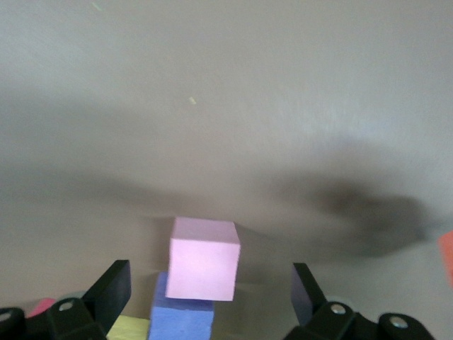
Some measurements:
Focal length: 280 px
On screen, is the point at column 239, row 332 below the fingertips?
Yes.
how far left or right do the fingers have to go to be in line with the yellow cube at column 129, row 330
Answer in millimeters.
102 millimeters left or so.
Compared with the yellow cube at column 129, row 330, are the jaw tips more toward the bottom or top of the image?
The jaw tips are closer to the top edge than the yellow cube at column 129, row 330.
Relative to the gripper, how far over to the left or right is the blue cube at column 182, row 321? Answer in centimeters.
Maybe 3.4 centimeters left.
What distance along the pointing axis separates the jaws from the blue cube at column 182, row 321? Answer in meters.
Approx. 0.089 meters.
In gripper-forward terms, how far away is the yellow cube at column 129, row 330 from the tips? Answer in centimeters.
About 13.1 centimeters.
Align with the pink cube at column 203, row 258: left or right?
Going by the photo, left.
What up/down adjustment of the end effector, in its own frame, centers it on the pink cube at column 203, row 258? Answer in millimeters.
The gripper should go 22 millimeters down.
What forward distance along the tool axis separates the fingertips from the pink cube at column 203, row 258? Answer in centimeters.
Approx. 8.1 centimeters.
